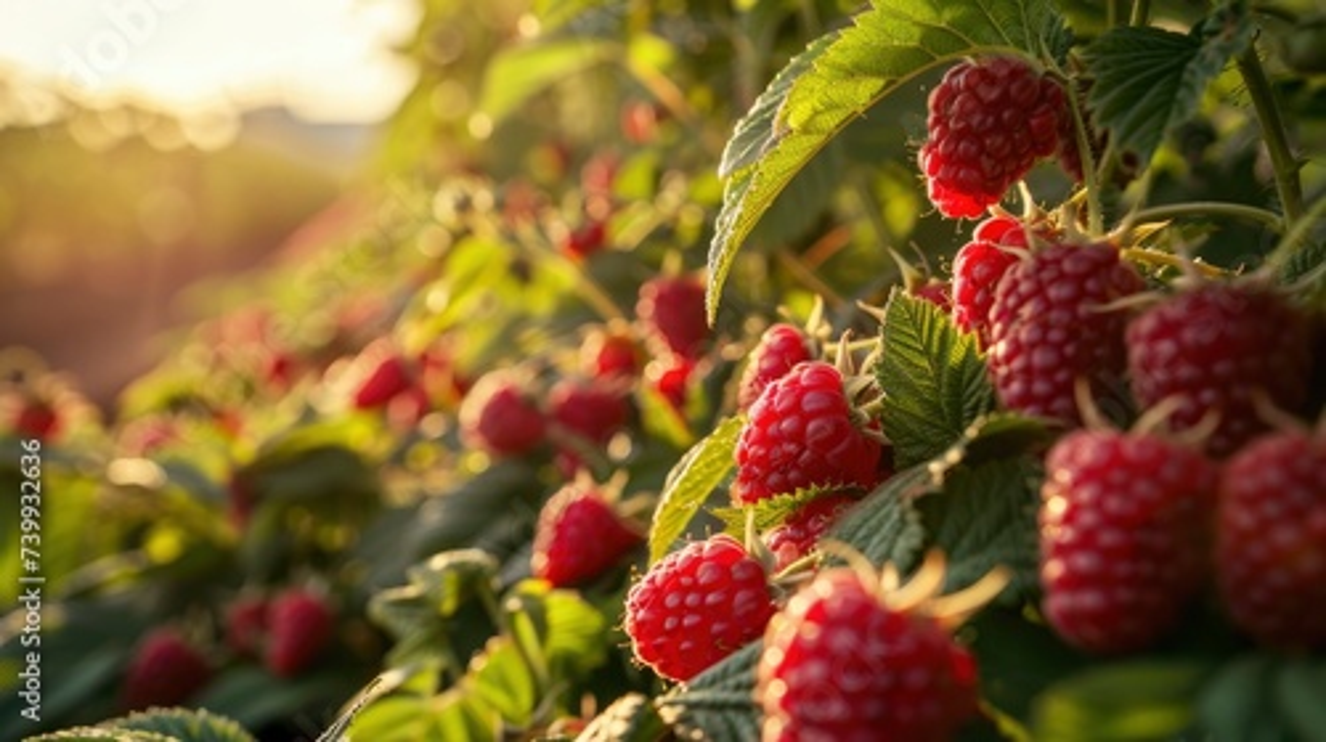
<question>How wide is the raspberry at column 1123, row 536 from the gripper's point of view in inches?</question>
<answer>Around 0.7 inches, I'd say.</answer>
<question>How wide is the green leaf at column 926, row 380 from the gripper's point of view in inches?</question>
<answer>Around 0.5 inches, I'd say.</answer>
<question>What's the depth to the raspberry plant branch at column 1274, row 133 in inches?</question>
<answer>12.9 inches.</answer>
